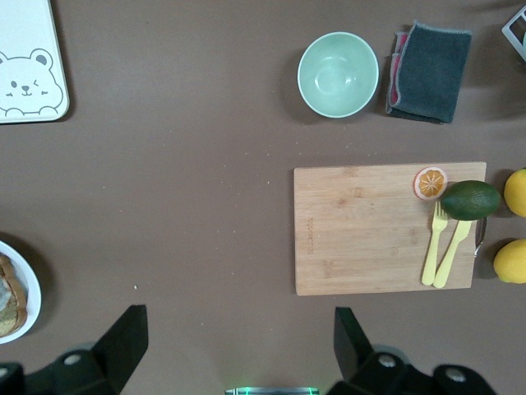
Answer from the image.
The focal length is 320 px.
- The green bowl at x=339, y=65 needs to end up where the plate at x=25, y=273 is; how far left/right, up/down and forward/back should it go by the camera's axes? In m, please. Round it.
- left 0.55 metres, down 0.34 metres, forward 0.07 metres
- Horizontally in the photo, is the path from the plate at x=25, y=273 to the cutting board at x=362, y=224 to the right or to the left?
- right
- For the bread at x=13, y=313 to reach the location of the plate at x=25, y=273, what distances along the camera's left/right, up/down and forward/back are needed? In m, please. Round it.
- right 0.03 metres, up 0.07 metres, back 0.01 metres
